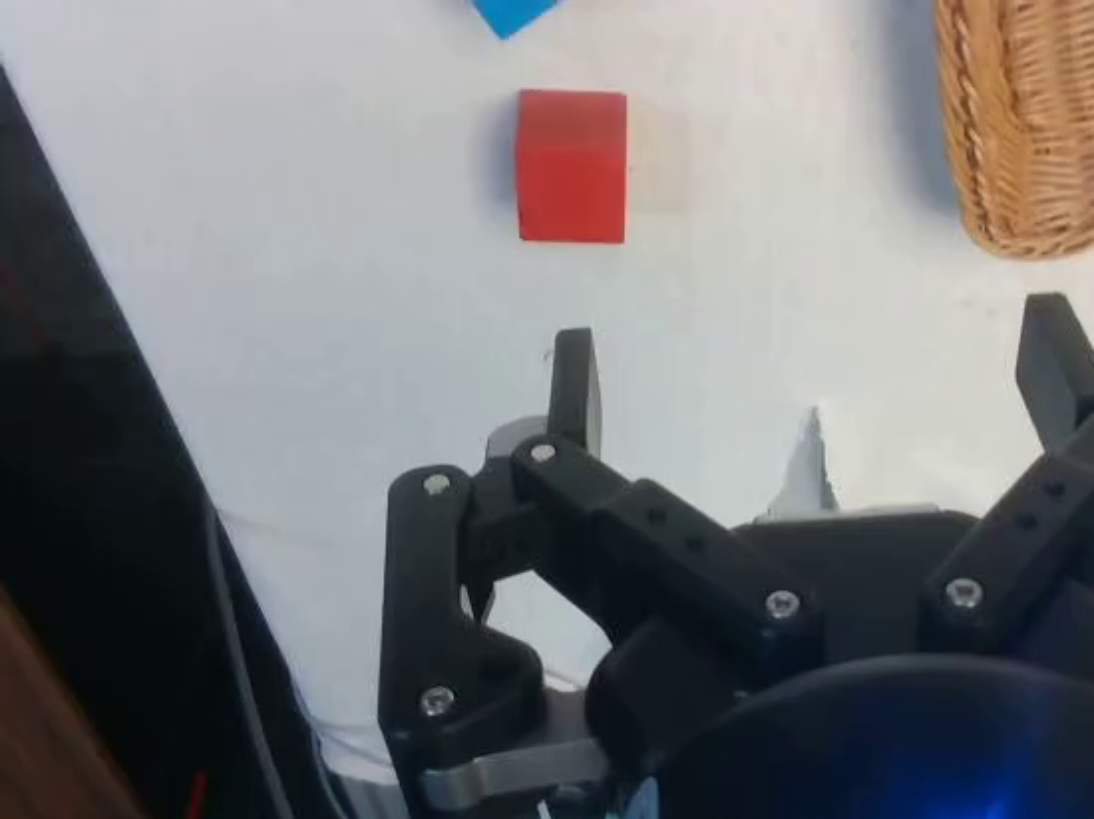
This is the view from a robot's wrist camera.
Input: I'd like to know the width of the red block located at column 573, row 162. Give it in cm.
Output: 5.0
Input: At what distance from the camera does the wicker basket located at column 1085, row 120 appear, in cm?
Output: 55.5
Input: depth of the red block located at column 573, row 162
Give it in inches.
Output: 20.8
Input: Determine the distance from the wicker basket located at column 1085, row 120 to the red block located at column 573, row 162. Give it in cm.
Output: 23.4
